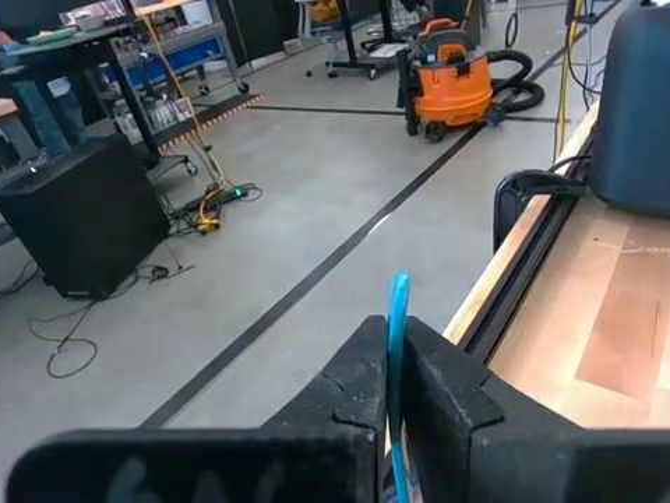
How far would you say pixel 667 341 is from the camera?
292mm

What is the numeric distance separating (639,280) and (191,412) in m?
1.370

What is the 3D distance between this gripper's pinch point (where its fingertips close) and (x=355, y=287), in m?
1.636

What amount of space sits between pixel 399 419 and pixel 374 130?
3.064 meters

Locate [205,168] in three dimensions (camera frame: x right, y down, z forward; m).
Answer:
(-0.871, -0.562, 3.098)

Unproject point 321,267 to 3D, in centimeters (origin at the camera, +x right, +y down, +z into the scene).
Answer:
(-5.4, 6.8, 189.8)

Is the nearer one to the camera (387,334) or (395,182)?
(387,334)

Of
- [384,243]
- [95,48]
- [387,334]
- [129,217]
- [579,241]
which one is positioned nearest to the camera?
[387,334]

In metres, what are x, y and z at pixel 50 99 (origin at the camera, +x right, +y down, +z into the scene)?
(-1.483, -0.791, 2.405)

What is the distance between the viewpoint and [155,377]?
1.593m

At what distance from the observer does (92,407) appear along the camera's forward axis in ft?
5.067

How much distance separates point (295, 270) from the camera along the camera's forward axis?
193.2 centimetres

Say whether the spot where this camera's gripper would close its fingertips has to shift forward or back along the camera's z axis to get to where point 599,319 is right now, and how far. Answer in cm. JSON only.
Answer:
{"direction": "forward", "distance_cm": 21.2}

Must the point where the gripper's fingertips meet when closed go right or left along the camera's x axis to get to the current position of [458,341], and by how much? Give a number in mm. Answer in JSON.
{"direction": "right", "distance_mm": 72}

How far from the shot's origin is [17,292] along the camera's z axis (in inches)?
90.20

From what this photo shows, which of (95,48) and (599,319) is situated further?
(95,48)

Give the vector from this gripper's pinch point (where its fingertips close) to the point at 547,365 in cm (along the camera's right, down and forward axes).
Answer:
(13.0, 5.7, 19.1)

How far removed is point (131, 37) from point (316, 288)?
212.2 cm

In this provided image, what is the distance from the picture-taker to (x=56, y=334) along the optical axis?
75.91 inches

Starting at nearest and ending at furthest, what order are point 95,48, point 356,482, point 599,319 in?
point 356,482, point 599,319, point 95,48

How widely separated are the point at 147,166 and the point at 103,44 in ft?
2.484

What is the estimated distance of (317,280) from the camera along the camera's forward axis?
183.8 cm

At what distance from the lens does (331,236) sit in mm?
2080

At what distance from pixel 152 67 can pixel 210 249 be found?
193.2 centimetres

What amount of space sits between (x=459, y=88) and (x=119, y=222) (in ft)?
6.249

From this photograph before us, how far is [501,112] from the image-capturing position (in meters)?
2.637

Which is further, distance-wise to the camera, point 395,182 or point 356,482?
point 395,182
